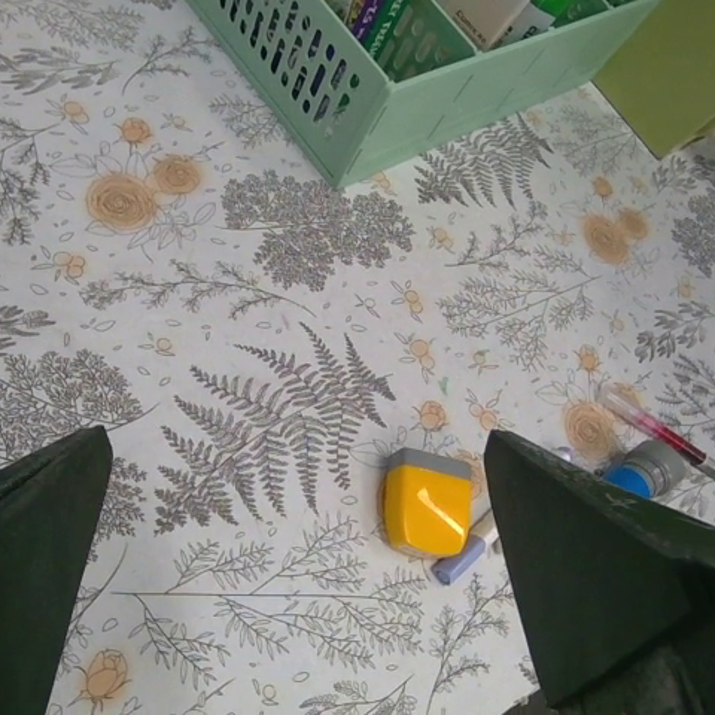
State the lateral offset of the yellow eraser with respect to the gripper tips. I need it in cm. Estimate: 7 cm to the right.
Along the gripper's forward direction, how far do the fingertips have left to the yellow eraser? I need it in cm. Still 9 cm.
